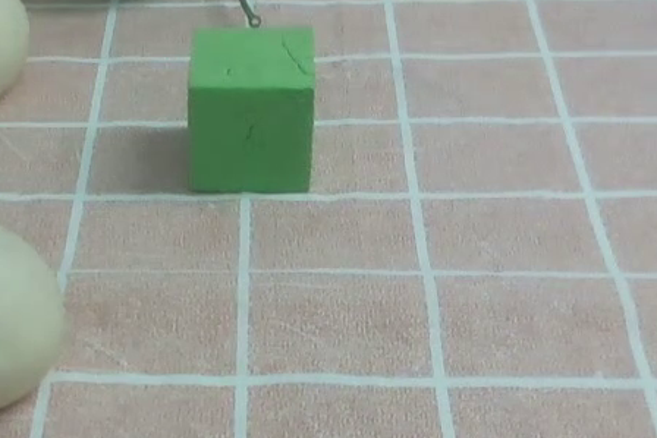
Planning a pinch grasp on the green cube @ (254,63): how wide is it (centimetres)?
3.6 cm
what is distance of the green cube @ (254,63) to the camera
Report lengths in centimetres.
38.5 cm
